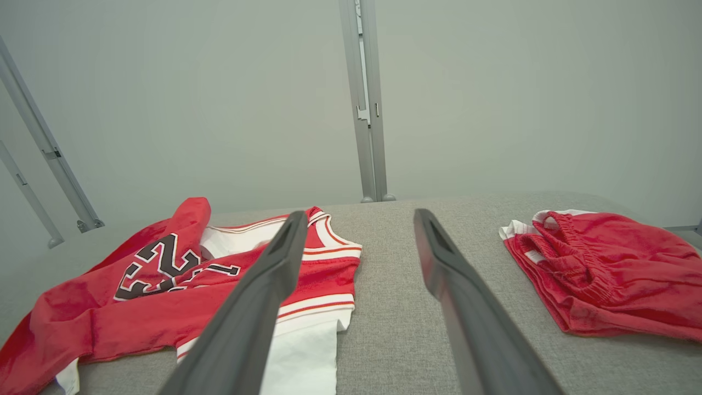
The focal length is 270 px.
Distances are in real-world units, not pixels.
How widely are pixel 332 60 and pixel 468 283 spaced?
2.285ft

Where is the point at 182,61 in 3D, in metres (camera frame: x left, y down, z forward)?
(0.438, -0.358, 0.690)

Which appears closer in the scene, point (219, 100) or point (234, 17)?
point (234, 17)

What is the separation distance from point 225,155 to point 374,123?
446mm

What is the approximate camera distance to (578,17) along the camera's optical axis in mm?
572

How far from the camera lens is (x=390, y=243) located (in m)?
0.360

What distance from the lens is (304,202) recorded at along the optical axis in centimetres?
83.0

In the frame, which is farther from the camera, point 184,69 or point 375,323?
point 184,69

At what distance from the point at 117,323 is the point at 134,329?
0.024 metres

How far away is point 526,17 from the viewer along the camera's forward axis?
58.5 centimetres

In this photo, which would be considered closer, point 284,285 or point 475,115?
point 284,285

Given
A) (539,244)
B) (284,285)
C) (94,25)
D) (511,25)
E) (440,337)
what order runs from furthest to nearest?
1. (94,25)
2. (511,25)
3. (539,244)
4. (440,337)
5. (284,285)

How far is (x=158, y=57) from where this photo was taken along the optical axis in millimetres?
691

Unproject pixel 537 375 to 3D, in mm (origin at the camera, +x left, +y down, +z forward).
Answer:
(-37, 35, 51)

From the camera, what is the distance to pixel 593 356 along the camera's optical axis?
200 mm

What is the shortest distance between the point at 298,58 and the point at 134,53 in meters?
0.449

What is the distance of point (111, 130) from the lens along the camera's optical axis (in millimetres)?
789

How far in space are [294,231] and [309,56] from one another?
677mm

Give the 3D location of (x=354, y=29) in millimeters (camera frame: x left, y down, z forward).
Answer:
(-12, -400, 630)

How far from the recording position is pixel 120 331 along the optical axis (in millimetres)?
254

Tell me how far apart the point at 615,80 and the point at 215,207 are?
1154 millimetres

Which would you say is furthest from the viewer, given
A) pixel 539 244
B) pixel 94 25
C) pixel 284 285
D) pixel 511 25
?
pixel 94 25

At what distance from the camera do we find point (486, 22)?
1.964 ft
